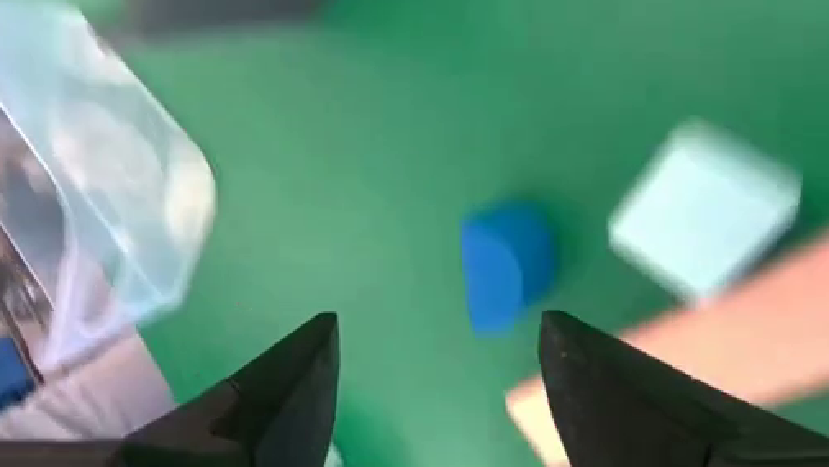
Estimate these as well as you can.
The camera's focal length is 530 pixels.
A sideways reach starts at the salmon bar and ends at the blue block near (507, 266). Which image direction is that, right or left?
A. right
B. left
B
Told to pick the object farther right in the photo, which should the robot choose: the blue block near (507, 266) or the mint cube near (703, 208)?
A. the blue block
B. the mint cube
B
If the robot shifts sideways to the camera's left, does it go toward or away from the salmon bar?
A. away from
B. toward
A
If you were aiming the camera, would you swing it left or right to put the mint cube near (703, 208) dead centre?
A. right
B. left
A
